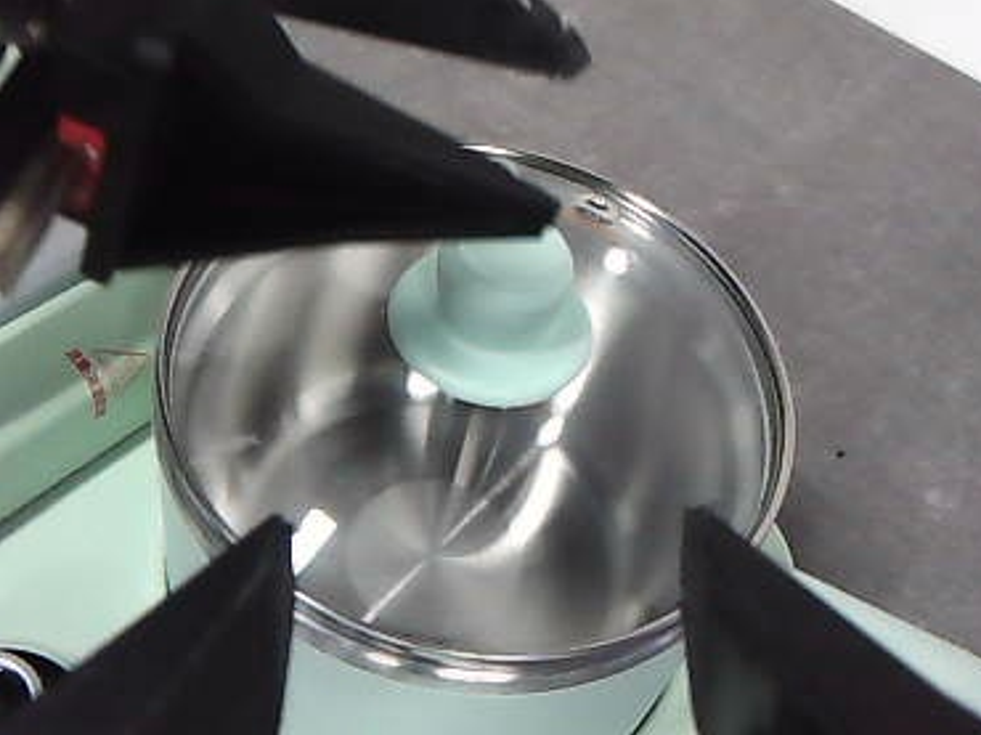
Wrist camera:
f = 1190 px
> Robot self-check: advance 5 inches in gripper direction; still short of the lid near [483, 428]?
Yes.
